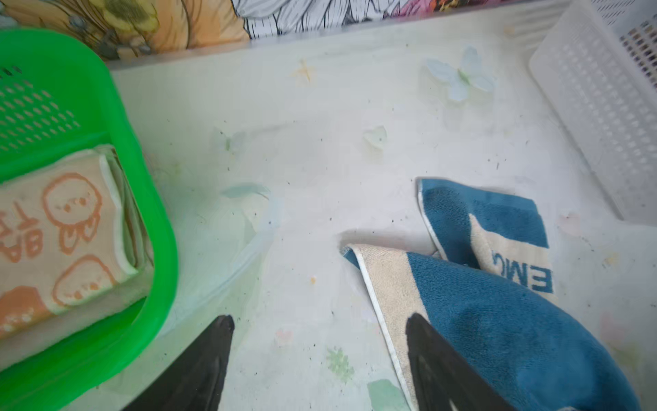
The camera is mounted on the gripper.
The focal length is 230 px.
Q: Cropping away the half of the image without the part of the green basket at (x=62, y=113), which half would be kept, right or left?
A: left
Q: A puck slides from the green basket at (x=62, y=113) horizontally toward the right border of the image. Will it go over the image's central vertical line?
A: yes
